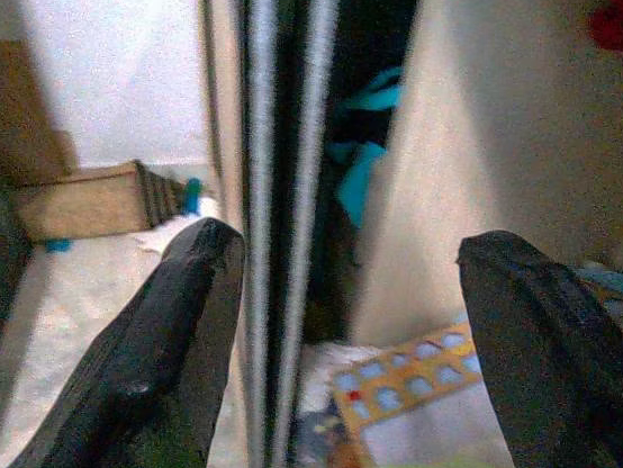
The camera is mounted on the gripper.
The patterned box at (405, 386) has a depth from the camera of 54.5 centimetres.
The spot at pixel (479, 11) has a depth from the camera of 36.5 centimetres.
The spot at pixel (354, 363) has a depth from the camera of 60.0 centimetres.
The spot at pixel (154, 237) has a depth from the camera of 122.3 centimetres.
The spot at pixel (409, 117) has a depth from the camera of 42.0 centimetres.
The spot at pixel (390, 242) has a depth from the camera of 52.2 centimetres.
